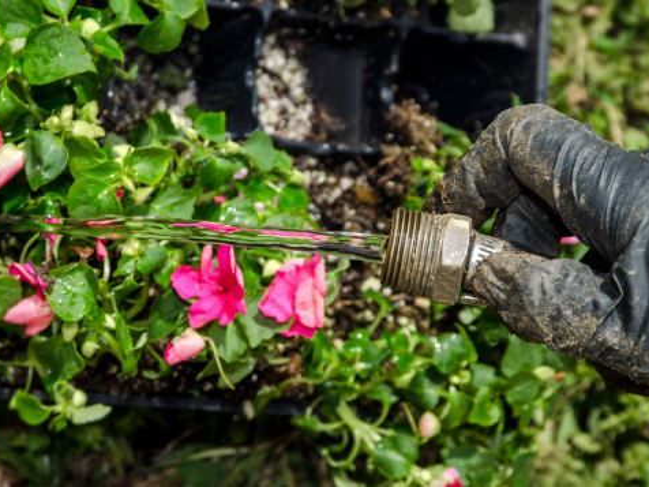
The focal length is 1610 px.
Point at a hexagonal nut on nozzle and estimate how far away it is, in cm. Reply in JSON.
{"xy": [451, 258], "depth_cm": 50.7}
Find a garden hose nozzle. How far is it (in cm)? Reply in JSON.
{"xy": [434, 255], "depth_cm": 50.6}
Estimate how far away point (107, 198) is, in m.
0.579
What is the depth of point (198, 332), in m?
0.606
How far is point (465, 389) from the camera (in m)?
0.659
